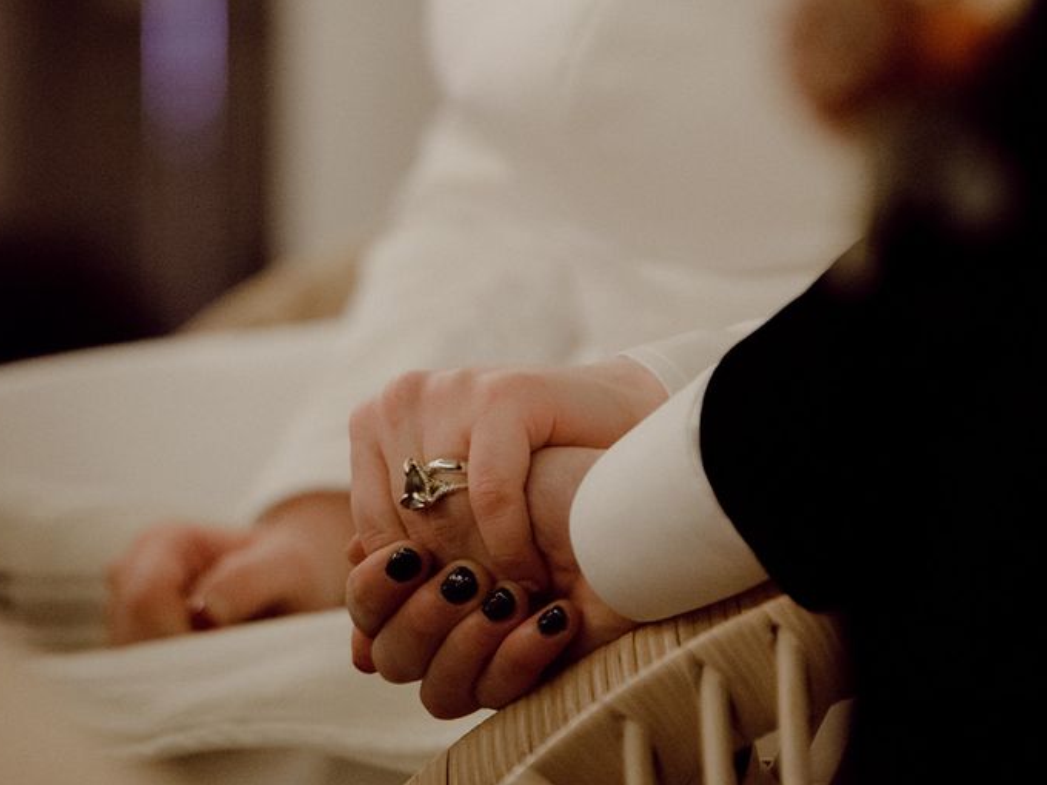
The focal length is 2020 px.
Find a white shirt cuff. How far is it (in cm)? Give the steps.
Location: (659, 519)
Edges: (653, 414), (662, 617)
Size in the image = sqrt((662 - 653)^2 + (617 - 414)^2) = 203 px
Physical size: about 8.0 cm
Depth = focal length * physical size / size in the image = 2020 * 8.0 / 203 = 79.6 cm
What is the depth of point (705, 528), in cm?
78.9
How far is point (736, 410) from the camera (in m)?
0.770
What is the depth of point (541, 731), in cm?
83.0
